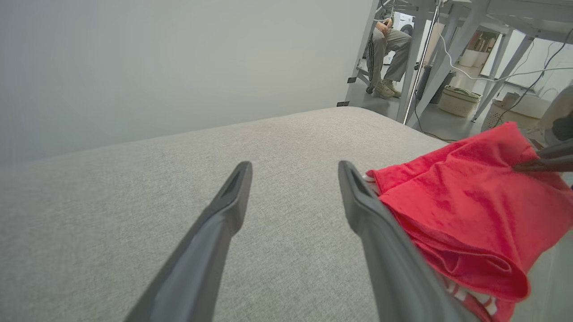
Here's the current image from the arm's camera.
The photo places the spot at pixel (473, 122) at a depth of 203.9 cm.
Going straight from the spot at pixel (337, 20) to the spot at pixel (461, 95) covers 216.8 cm.
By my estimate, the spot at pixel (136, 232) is 19.7 cm from the camera.
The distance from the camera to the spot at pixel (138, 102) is 50.6 cm.
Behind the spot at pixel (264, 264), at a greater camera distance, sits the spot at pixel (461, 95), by 192.9 cm.
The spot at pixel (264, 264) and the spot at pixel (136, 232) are 12.2 cm apart.
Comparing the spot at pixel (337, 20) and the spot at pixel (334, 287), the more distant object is the spot at pixel (337, 20).
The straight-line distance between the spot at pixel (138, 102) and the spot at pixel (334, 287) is 55.8 cm.
